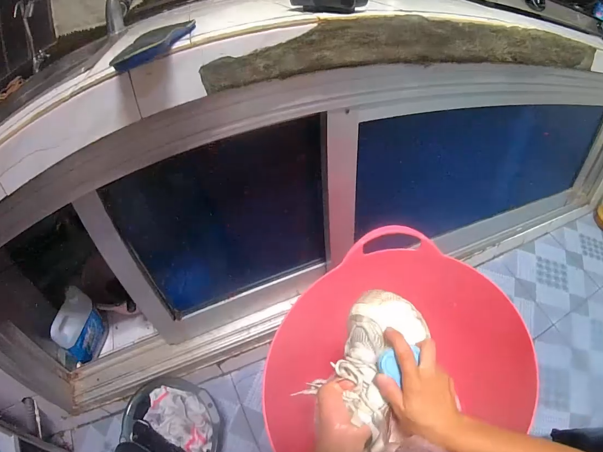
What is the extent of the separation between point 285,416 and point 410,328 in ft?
0.699

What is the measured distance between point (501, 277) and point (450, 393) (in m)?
0.730

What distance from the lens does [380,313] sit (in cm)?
39.9

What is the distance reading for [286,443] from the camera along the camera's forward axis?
385 mm

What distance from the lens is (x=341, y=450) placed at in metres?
0.326

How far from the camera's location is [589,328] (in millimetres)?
740

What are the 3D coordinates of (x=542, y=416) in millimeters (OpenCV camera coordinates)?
(590, 482, 592)

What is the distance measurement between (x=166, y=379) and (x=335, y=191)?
0.607 metres

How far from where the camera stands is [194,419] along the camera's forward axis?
2.159ft

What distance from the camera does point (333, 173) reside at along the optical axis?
0.567 meters

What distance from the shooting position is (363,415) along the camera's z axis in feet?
1.152

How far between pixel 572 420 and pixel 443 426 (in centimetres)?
66.8

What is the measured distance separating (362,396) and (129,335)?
0.776 metres

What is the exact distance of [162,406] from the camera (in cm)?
68.2

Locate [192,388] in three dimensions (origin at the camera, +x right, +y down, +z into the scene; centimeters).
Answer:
(-28.8, 37.4, 72.9)

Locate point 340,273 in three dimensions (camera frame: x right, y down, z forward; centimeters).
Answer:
(6.3, 7.9, 55.2)

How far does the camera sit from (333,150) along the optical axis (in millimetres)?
533
